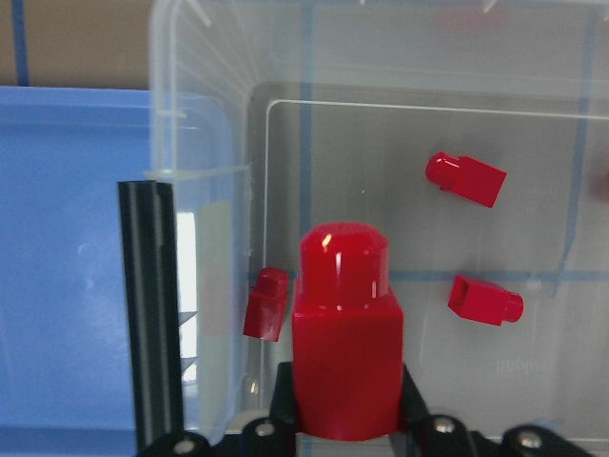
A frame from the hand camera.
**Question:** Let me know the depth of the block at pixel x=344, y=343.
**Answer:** 5.2 inches

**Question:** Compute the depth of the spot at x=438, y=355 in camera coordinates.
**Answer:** 16.7 inches

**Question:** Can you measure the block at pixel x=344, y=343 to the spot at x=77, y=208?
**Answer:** 13.6 inches

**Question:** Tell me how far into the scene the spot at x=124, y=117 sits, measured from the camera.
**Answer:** 14.8 inches

